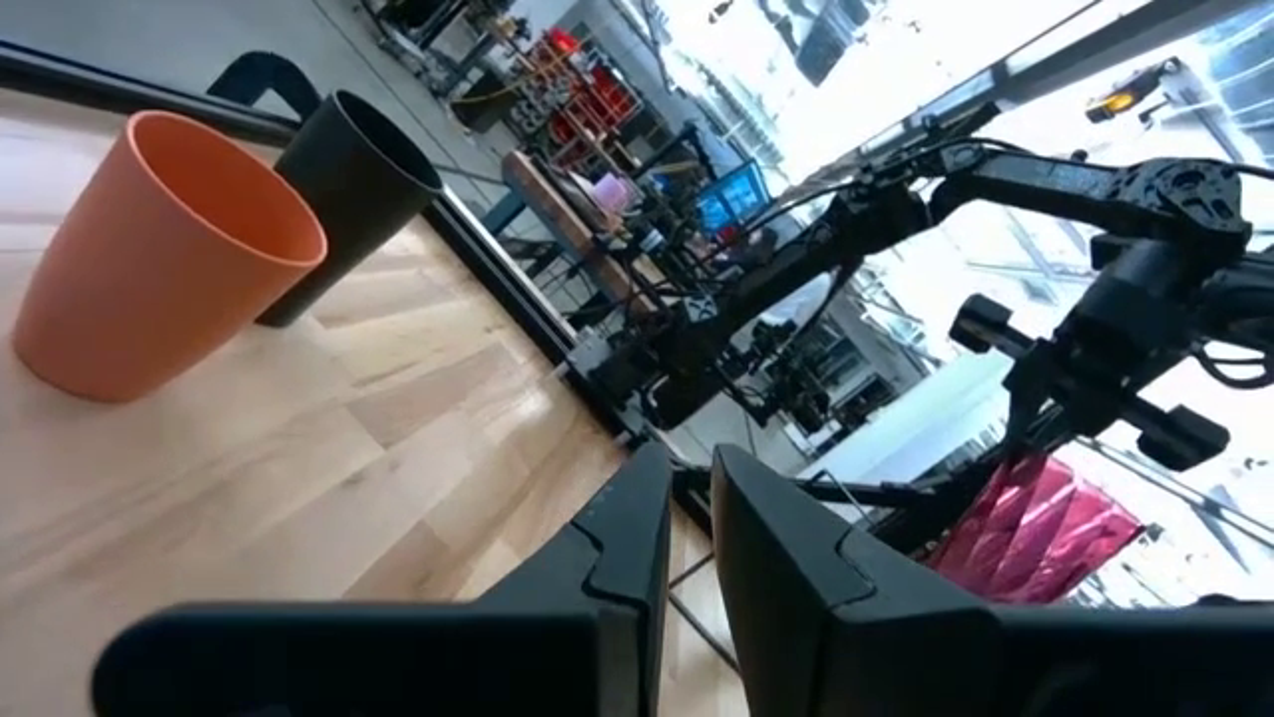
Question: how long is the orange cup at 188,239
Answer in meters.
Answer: Approximately 0.117 m

